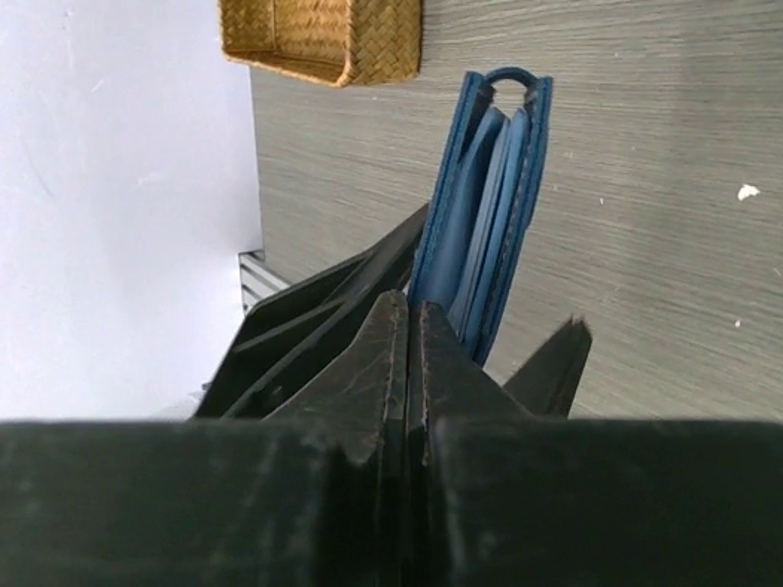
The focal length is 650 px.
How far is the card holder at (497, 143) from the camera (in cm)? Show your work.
Real size ≈ 2.3 cm
Edges: (431, 198), (529, 224)
Size in the image = √((529 − 431)² + (224 − 198)²) = 101 px
Depth = focal length × real size / size in the image = 650 × 2.3 / 101 = 14.8 cm
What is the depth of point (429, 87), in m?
0.467
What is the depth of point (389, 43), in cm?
44.5
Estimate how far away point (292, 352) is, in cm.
18.3
